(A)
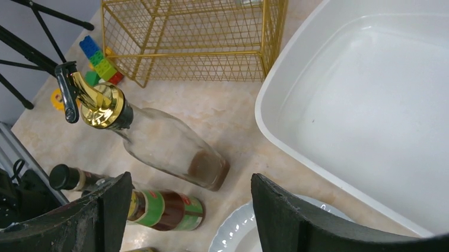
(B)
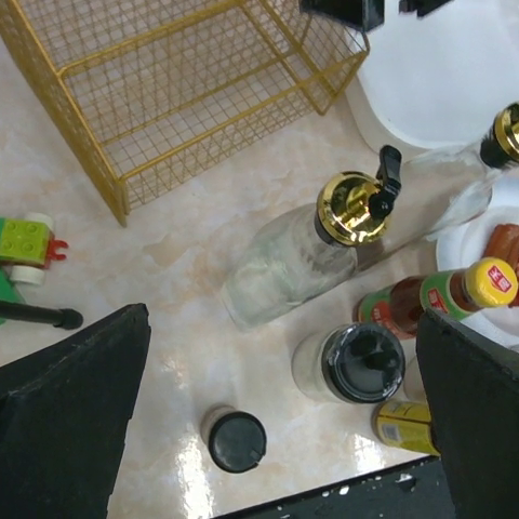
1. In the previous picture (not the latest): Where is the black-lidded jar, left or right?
left
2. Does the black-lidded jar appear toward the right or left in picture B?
right
